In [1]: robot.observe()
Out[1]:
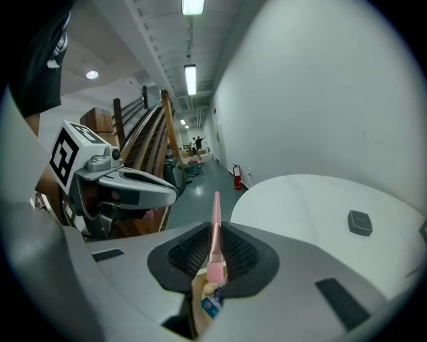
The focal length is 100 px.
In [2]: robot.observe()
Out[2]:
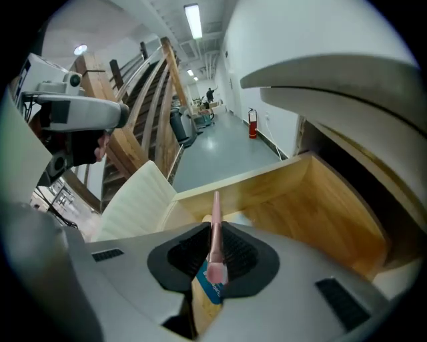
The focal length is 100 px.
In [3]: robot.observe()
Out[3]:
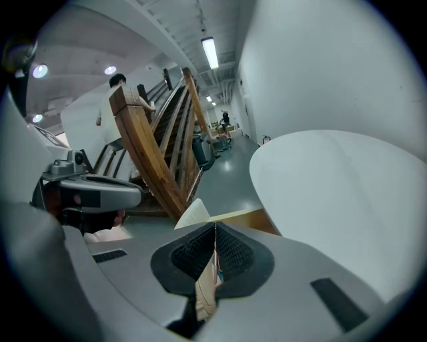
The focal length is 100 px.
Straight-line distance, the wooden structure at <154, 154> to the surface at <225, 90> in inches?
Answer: ~172.4 in
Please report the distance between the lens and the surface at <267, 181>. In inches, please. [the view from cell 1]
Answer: ~16.7 in
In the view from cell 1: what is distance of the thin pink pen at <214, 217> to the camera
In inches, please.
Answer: ~4.9 in
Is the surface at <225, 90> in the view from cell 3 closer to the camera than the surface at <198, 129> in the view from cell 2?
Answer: no
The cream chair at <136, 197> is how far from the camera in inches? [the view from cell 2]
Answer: ~4.2 in
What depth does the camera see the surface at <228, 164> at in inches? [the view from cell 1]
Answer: ~105.8 in
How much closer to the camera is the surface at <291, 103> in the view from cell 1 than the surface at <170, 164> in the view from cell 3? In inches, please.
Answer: 18.3 in
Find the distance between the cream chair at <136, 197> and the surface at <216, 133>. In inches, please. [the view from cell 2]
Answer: ~90.4 in
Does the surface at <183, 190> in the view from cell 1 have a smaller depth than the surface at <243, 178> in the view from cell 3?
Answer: no
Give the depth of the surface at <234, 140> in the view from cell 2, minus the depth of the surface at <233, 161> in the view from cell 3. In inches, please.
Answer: -18.7 in
